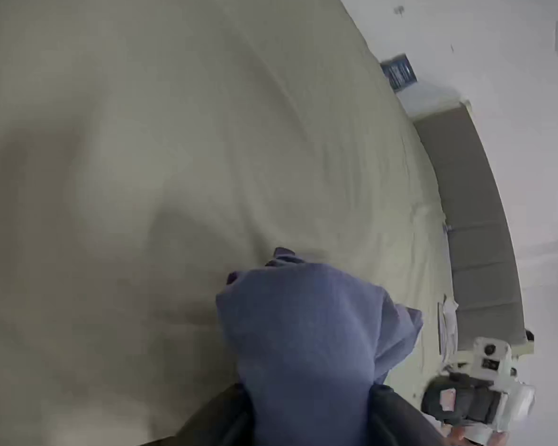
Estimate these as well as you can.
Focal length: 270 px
Tell me the distance between the camera and the point at (196, 434). Report lengths in meters. Leave out the unit.
0.057
camera to the point at (225, 441) distance pls
Report lengths in meters. Leave out the unit.
0.058
What's the z-distance of the point at (237, 212) from the camera (meters)? Leave out the unit.
0.152
How distant is the point at (131, 239) from the point at (225, 441) (meters)? Leave out the unit.
0.082
Camera distance of the point at (244, 417) (meters)? Leave out the unit.
0.071
Depth to the point at (318, 45), please. Report lengths in meters. Leave out the unit.
0.334
Guess how far the point at (131, 239) is from the lens. Report lengths in meters. Leave out the unit.
0.101
